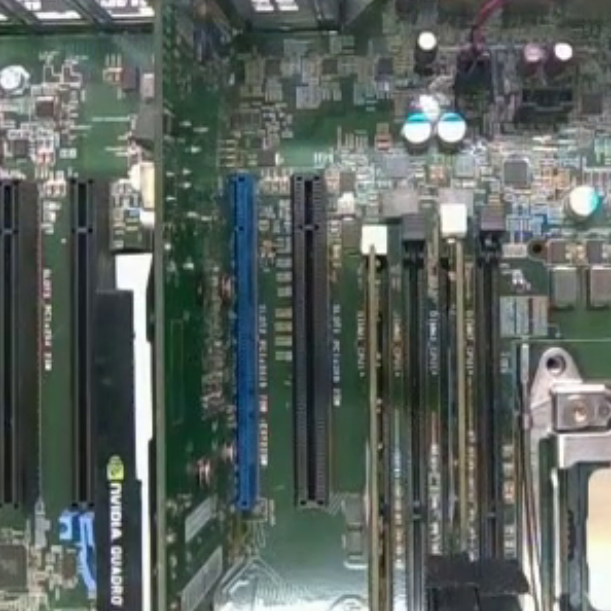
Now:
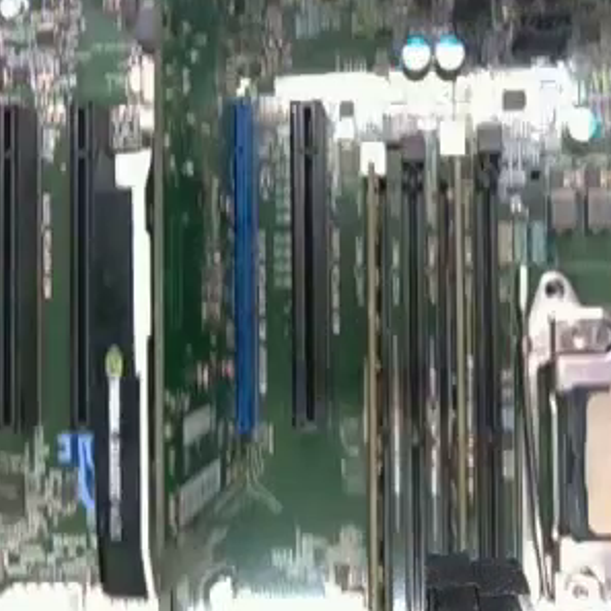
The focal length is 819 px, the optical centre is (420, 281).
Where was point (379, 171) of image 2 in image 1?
[380, 251]
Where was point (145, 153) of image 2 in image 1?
[145, 255]
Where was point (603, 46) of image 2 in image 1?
[605, 118]
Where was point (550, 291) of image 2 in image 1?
[551, 365]
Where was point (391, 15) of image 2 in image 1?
[392, 87]
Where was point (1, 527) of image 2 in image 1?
[2, 602]
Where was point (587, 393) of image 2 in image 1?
[588, 469]
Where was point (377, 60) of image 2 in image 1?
[378, 133]
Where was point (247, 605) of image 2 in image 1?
out of view
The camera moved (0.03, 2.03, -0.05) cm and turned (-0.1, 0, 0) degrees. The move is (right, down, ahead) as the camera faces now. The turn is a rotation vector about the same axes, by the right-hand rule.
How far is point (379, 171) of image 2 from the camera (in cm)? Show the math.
Match in image 1: (380, 251)
Lens distortion: small
With the camera's turn undone = (380, 251) rotated by (0.1, 0, 0) degrees = (380, 250)
Shift in y = 250 - 171 = 79 px
Pixels from centre = 250 - 281 = -31 px
Depth = (focal length · move down - pixels from centre · move ahead) / shift = (819 · 2.03 - (-31) · (-0.05)) / 79 = (1662.57 - 1.55) / 79 = 1661.02 / 79 = 21.0 cm
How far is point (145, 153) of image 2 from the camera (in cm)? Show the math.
Match in image 1: (145, 255)
Lens distortion: small
With the camera's turn undone = (145, 255) rotated by (0.1, 0, 0) degrees = (145, 254)
Shift in y = 254 - 153 = 101 px
Pixels from centre = 254 - 281 = -27 px
Depth = (focal length · move down - pixels from centre · move ahead) / shift = (819 · 2.03 - (-27) · (-0.05)) / 101 = (1662.57 - 1.35) / 101 = 1661.22 / 101 = 16.4 cm
